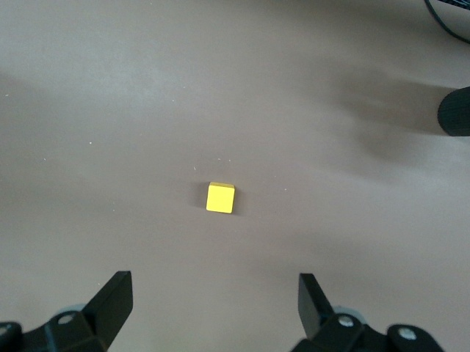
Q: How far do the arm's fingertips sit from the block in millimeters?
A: roughly 384 mm
